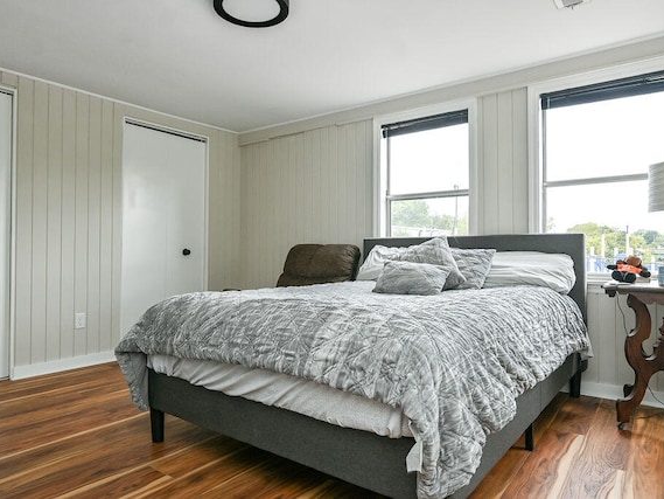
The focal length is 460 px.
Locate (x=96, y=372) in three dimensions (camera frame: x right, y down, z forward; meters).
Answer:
(-1.90, 0.99, 3.64)

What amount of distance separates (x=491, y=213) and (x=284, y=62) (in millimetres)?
1911

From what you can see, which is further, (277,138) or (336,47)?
(277,138)

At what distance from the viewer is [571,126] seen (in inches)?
132

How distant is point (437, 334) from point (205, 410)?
1.15m

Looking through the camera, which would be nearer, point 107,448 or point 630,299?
point 107,448

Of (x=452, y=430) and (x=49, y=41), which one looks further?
(x=49, y=41)

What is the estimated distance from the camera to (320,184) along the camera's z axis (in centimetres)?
454

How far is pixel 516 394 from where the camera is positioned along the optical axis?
5.74 ft

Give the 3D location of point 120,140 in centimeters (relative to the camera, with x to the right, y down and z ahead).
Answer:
(-192, -98, 411)

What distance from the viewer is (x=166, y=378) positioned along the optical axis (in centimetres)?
219

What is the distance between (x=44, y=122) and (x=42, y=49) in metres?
0.73

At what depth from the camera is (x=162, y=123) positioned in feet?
14.6

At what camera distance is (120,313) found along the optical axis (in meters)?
4.13

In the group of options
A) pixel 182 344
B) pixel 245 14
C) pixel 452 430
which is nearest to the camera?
pixel 452 430

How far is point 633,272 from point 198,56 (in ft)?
9.94

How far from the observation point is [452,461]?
133 cm

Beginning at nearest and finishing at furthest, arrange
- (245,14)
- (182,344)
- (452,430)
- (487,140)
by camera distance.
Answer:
(452,430) < (182,344) < (245,14) < (487,140)

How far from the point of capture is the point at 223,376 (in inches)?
75.0

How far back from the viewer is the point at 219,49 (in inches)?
121

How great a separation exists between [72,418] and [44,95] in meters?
2.55

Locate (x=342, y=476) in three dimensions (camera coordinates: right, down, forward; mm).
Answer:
(35, 778, 1582)

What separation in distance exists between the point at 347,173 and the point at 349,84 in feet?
2.88
